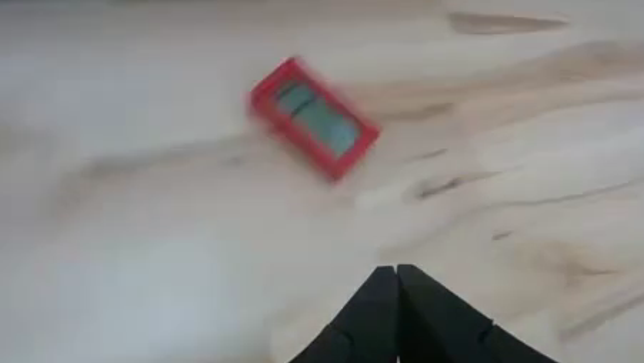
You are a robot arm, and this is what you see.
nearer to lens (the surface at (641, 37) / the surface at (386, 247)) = surface at (386, 247)
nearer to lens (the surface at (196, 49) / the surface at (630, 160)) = surface at (196, 49)
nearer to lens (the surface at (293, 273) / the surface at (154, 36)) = surface at (293, 273)
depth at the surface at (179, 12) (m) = 0.265
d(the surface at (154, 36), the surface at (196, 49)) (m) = 0.022
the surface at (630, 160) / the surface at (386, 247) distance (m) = 0.201
